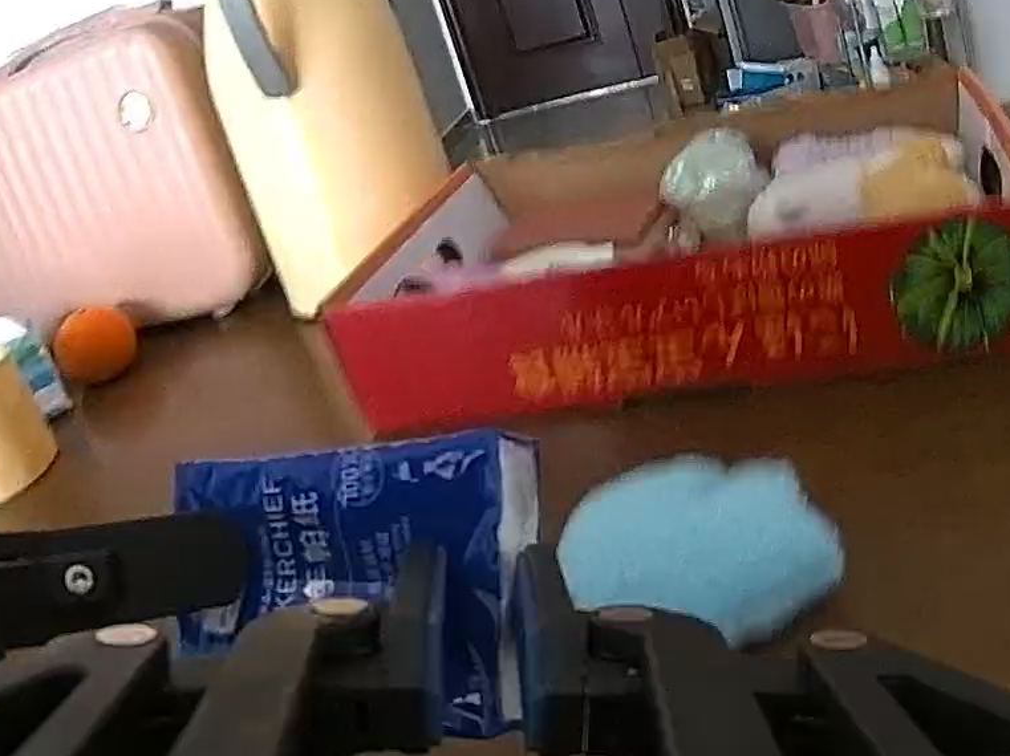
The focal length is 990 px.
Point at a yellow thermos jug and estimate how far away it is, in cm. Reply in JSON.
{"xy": [315, 92], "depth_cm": 61.1}
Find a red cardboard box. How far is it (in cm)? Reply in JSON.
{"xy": [808, 307], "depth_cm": 38.6}
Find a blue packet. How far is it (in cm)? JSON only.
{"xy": [329, 523], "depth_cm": 17.1}
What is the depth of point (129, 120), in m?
0.689
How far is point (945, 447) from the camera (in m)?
0.334
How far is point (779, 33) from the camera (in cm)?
297.6
